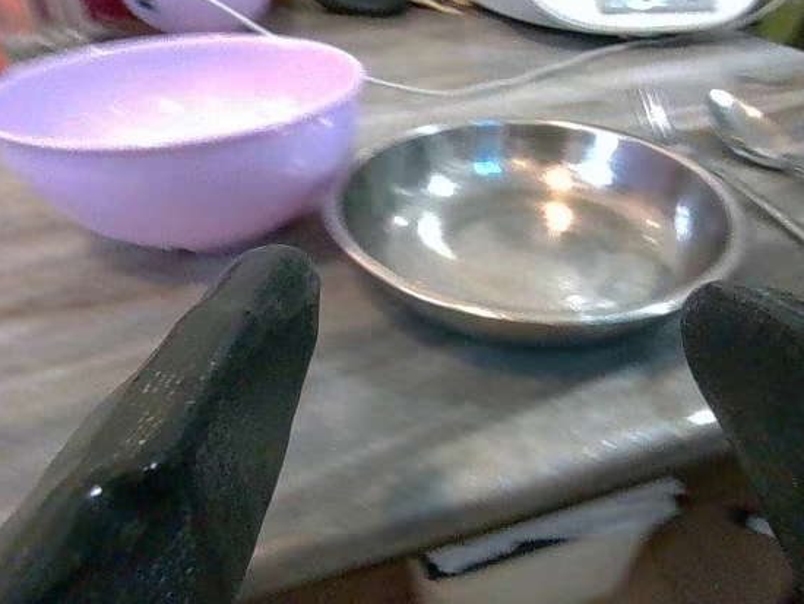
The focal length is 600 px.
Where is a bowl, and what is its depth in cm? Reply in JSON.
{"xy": [525, 231], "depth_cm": 25.8}
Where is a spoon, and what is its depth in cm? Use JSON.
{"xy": [755, 139], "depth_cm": 34.0}
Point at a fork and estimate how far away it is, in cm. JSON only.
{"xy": [655, 110], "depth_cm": 41.0}
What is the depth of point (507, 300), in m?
0.223
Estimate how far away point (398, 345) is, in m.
0.203
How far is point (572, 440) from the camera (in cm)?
17.3
